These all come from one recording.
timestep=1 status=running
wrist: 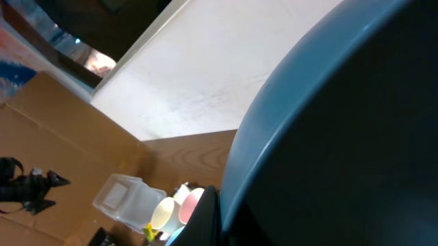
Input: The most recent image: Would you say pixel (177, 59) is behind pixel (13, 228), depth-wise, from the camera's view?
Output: No
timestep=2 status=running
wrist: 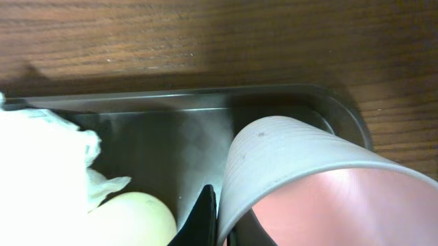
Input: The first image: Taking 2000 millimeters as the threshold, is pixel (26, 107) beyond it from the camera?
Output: No
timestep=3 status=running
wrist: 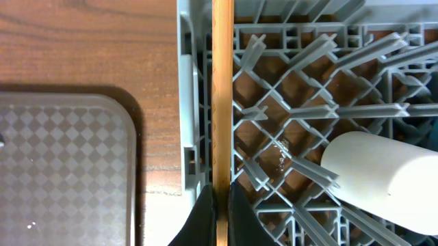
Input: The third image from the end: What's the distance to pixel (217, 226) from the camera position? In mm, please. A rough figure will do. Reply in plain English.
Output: About 64 millimeters from the camera.
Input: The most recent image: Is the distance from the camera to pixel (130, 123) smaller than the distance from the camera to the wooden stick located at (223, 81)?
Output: No
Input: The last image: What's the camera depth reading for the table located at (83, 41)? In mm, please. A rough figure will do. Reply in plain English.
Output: About 259 millimeters.
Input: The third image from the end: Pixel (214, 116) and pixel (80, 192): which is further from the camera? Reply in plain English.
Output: Pixel (80, 192), by depth.
